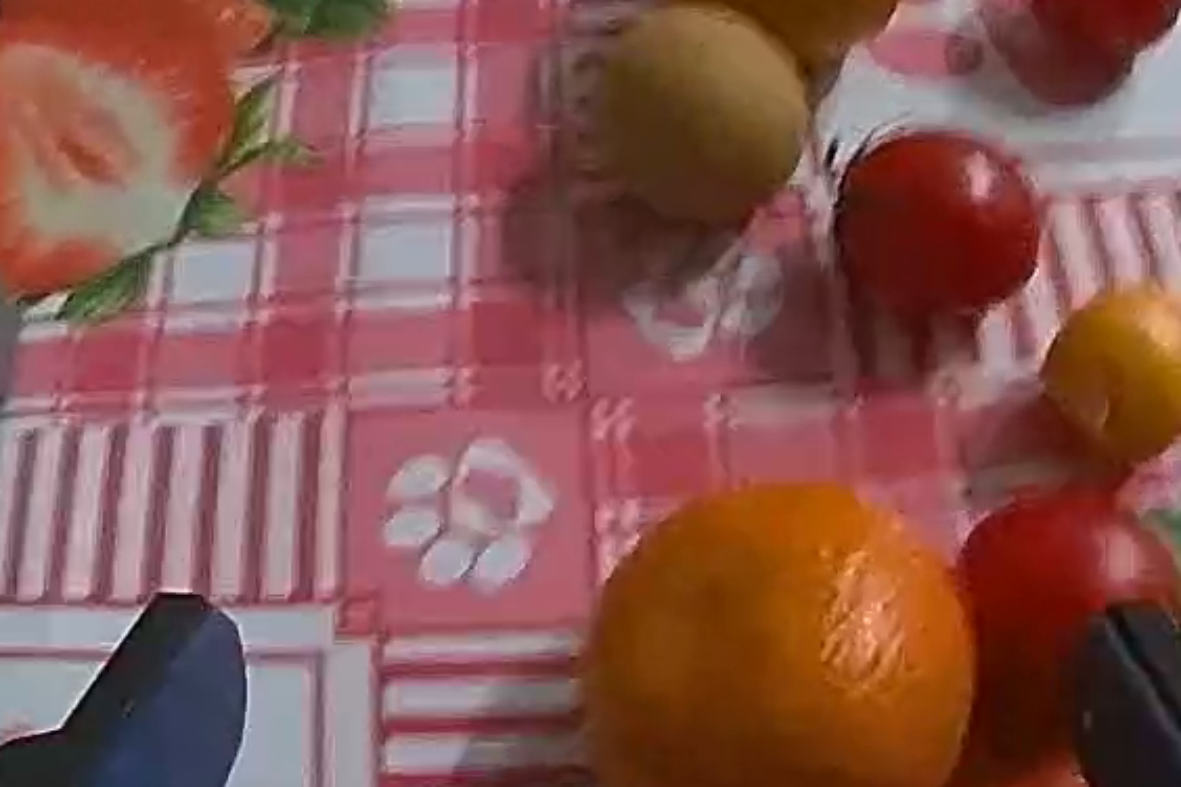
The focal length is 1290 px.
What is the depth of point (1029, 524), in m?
0.128
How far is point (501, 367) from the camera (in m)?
0.159
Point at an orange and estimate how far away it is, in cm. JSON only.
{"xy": [782, 654], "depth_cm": 10.8}
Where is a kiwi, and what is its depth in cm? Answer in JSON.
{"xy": [700, 107], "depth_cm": 15.3}
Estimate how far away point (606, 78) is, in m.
0.156
